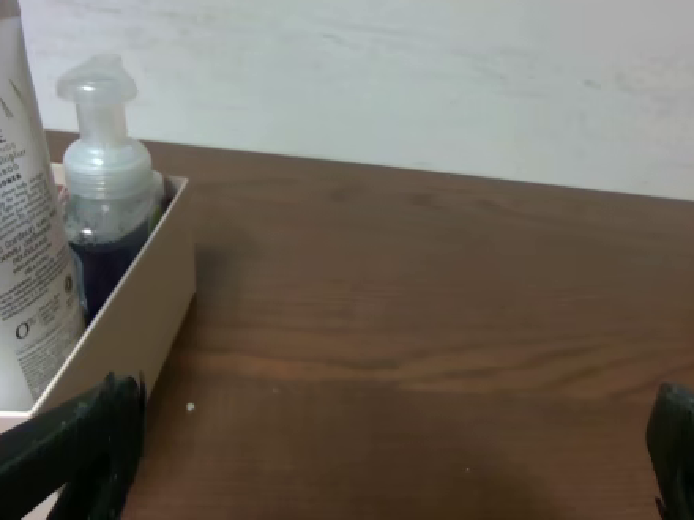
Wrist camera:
How big is the sideways gap from the hand to the white cap near [106, 159], and which way? Use inches.
left 5.7
how far ahead along the gripper direction is the white cap near [106, 159]
Use inches.
6.8
Must the end effector translate rightward to align with the soap box near [123, 345]? (yes/no)
no
If we only count the gripper's forward direction, how far is the soap box near [123, 345] from the fingertips? Use inches.
5.0
